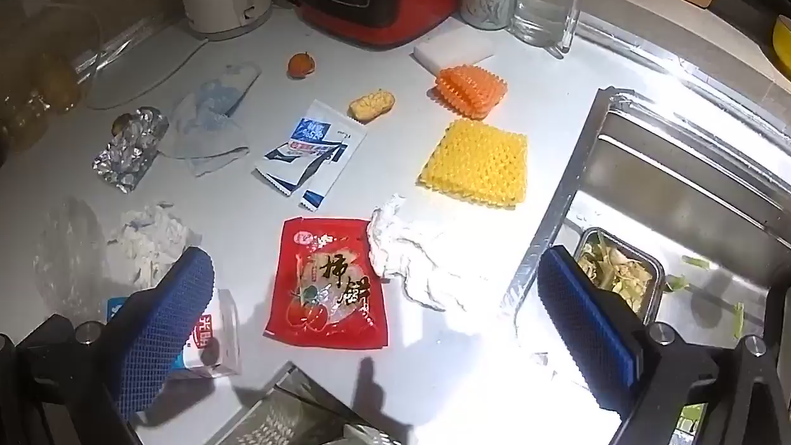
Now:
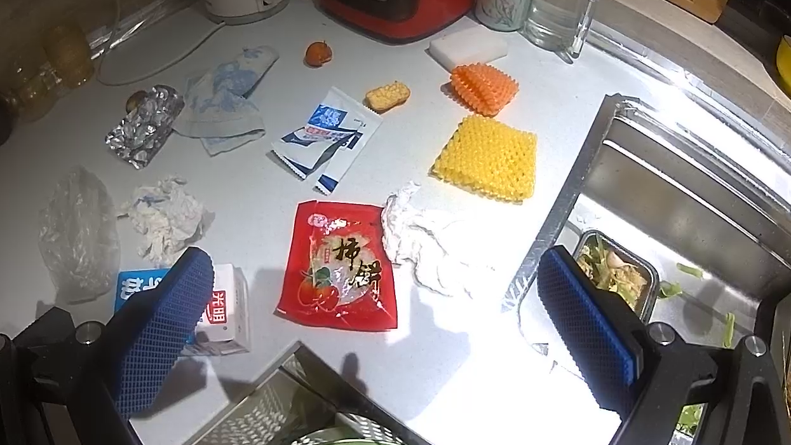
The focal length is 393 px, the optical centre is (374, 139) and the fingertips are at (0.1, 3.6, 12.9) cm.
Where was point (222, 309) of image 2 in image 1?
[209, 334]
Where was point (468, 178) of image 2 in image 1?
[457, 185]
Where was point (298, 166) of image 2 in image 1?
[282, 183]
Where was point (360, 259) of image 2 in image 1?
[348, 275]
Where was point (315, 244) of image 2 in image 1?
[302, 262]
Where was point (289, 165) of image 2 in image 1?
[273, 182]
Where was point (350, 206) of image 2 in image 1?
[336, 222]
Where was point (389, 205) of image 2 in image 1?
[374, 219]
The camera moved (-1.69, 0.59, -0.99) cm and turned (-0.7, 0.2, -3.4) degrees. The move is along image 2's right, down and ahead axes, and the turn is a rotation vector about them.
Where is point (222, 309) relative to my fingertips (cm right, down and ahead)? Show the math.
In image 1: (209, 334)
Lens distortion: too large to triangulate
Estimated depth: about 24.7 cm
Right of the camera: about -10.8 cm
Down from the camera: about 12.2 cm
From the fingertips = (right, down, depth) - fingertips = (-10.8, 12.2, 24.7) - (0.1, 3.6, 12.9) = (-10.9, 8.6, 11.8) cm
Between the fingers? no
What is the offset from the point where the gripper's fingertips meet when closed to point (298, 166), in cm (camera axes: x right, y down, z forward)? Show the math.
In image 1: (282, 183)
Lens distortion: small
With the camera's turn undone = (282, 183) rotated by (0.7, -0.2, 3.4) degrees = (278, 173)
Disparity in x = 278 - 298 = -20 px
Pixels from centre = 278 - 374 = -96 px
Depth = (focal length * move right - pixels from centre * move ahead) / disparity = (393 * (-1.69) - (-96) * (-0.99)) / (-20) = (-664.17 - 95.04) / (-20) = -759.21 / (-20) = 38.0 cm
Right of the camera = (x - centre x) * depth / focal length = (298 - 374) * 38.0 / 393 = -7.3 cm
Down from the camera = (y - centre y) * depth / focal length = (166 - 139) * 38.0 / 393 = 2.6 cm
From the fingertips = (right, down, depth) - fingertips = (-7.3, 2.6, 38.0) - (0.1, 3.6, 12.9) = (-7.4, -1.0, 25.1) cm
Between the fingers? no
